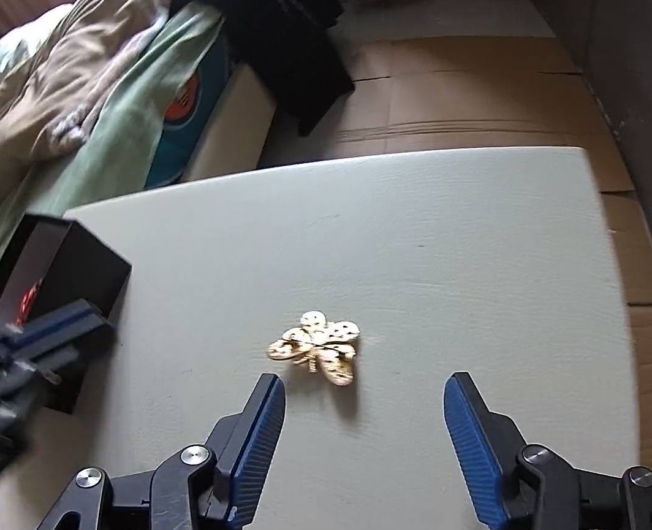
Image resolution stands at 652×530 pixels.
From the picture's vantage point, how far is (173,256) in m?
0.23

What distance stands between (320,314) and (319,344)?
0.02 metres

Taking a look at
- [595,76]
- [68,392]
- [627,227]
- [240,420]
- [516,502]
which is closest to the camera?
[516,502]

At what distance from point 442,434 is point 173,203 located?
0.750 ft

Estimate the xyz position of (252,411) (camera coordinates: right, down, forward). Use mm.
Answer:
(-21, 39, 96)

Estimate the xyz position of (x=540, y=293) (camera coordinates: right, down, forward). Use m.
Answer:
(0.093, 0.012, 0.145)

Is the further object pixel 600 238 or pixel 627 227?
pixel 627 227

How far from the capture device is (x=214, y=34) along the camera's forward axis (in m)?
0.59

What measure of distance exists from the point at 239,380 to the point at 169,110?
1.619 ft

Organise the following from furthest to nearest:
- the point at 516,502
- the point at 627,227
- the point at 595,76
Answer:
the point at 595,76 > the point at 627,227 > the point at 516,502

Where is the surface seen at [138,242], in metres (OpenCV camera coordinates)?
(-0.137, -0.018, 0.251)

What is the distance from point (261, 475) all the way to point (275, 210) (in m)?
0.16

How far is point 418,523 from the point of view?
118 millimetres

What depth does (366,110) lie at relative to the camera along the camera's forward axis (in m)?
0.93

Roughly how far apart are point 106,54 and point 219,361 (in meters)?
0.63

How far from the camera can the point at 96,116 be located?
42.2 cm

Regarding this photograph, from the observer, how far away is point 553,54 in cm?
85.4

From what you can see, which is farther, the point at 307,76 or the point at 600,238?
the point at 307,76

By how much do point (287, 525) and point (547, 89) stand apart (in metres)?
1.05

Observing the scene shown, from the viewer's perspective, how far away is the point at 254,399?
10.2 centimetres

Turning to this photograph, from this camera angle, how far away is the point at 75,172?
1.216 feet

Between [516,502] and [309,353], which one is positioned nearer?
[516,502]

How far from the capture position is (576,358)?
0.13m
